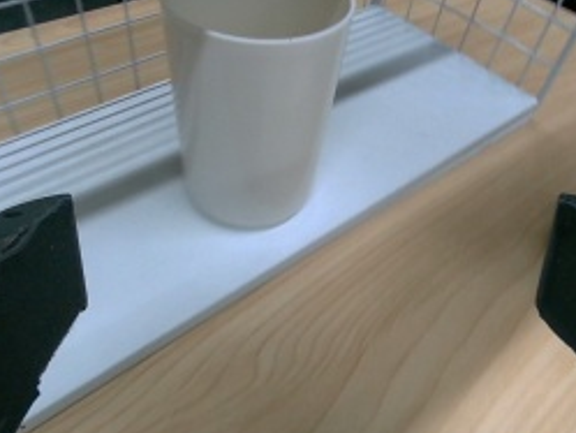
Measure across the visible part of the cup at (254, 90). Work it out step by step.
True span ~ 6.2 cm
Opposite edges: (174, 90), (334, 90)
Apparent span = 334 - 174 = 160 px
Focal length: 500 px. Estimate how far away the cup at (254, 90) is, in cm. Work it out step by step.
Distance = focal length * true span / apparent span = 500 * 6.2 / 160 = 19.4 cm
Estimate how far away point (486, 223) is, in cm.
28.5
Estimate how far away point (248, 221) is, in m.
0.24
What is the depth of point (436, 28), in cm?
42.4
